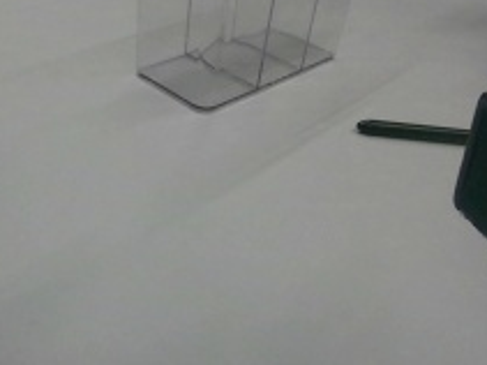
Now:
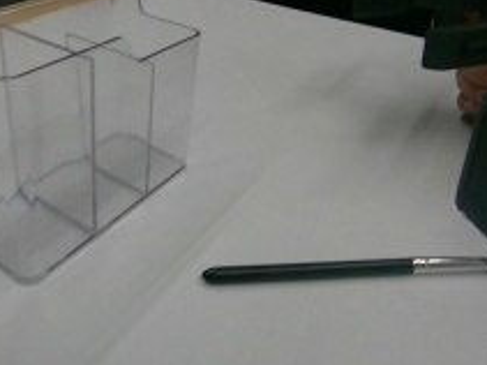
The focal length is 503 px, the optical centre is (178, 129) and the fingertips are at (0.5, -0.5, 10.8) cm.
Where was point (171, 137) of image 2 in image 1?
[326, 35]
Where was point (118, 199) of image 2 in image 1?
[275, 71]
